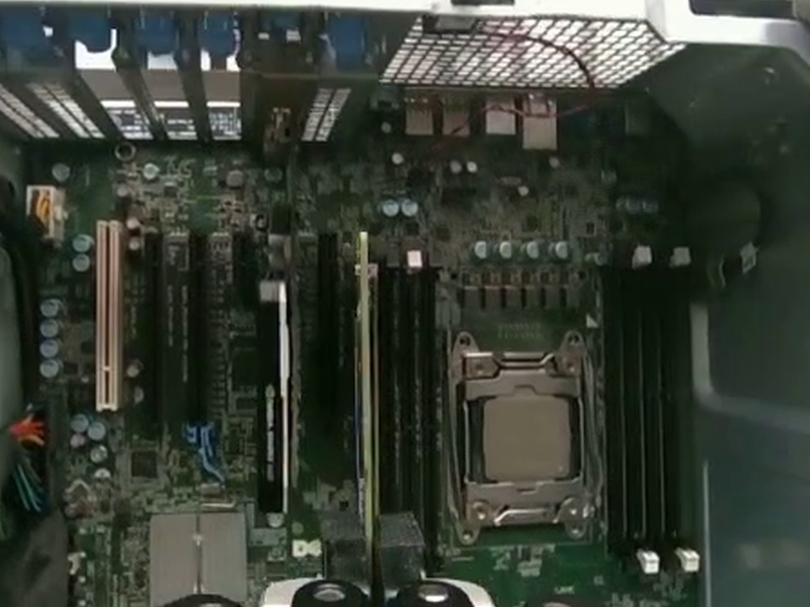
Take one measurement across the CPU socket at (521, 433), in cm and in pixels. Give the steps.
Real span ≈ 8.3 cm
Opposite edges: (519, 354), (524, 524)
Span in the image = √((524 − 519)² + (524 − 354)²) = 170 px
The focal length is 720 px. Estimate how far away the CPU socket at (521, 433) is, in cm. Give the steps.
Distance from the camera = focal length × real span ÷ span in the image = 720 × 8.3 ÷ 170 = 35.2 cm
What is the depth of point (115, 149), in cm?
34.2
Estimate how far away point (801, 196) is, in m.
0.29
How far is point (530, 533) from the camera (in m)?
0.35
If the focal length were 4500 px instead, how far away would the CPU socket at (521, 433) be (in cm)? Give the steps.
Distance from the camera = focal length × real span ÷ span in the image = 4500 × 8.3 ÷ 170 = 219.7 cm
